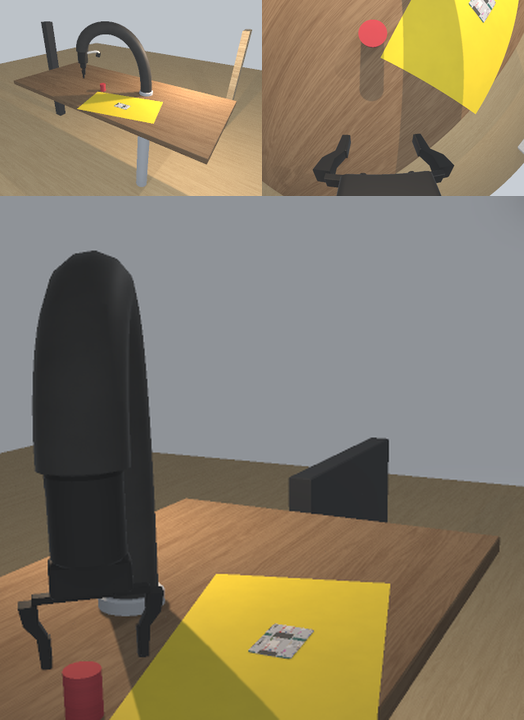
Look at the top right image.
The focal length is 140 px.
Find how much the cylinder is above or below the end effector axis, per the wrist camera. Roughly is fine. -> Approximately 12 cm up.
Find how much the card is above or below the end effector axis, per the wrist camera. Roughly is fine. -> Approximately 21 cm up.
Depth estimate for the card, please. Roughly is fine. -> Maybe 18 cm.
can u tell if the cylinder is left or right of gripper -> Left, I think.
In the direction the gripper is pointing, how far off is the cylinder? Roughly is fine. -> It's 6 cm.
